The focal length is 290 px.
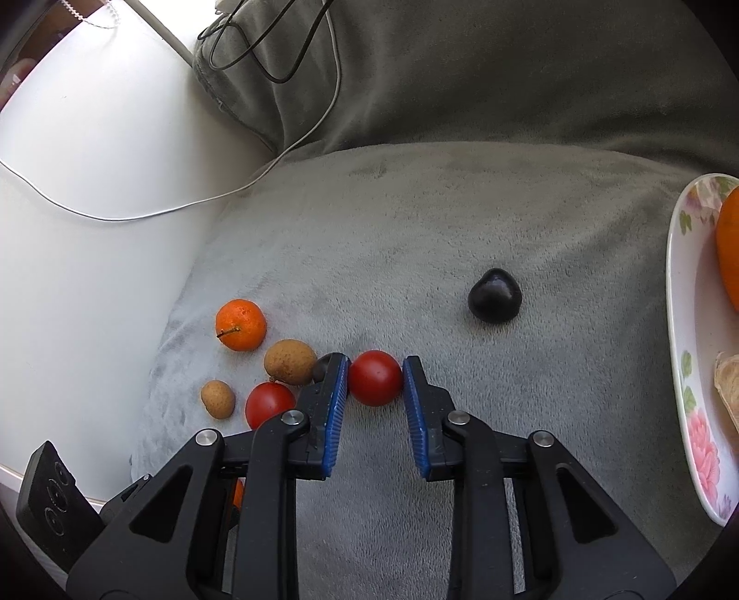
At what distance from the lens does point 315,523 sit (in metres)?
0.110

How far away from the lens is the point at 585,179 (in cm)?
12.5

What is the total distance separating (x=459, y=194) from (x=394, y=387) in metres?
0.120

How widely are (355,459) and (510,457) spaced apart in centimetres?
8.2

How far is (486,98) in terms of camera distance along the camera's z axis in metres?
0.168

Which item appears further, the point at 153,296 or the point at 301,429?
the point at 153,296

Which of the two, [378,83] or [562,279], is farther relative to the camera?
[378,83]

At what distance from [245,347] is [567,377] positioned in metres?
0.189

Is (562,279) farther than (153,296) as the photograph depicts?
No

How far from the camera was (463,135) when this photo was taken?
0.203m

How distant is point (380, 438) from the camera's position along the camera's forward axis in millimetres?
122

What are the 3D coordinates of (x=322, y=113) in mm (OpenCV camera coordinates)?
(-53, -194, 263)

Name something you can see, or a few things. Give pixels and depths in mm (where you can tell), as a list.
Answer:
- orange fruit (729, 249)
- towel (416, 220): 170 mm
- larger tomato (269, 405): 136 mm
- dark plum (495, 295): 114 mm
- flowered plate (689, 370)

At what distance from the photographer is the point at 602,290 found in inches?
3.95

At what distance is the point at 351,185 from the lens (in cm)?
21.8

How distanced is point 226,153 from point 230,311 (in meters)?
0.257

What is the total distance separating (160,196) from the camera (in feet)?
0.843

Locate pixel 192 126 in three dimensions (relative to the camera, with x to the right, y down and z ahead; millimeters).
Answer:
(-225, -208, 260)
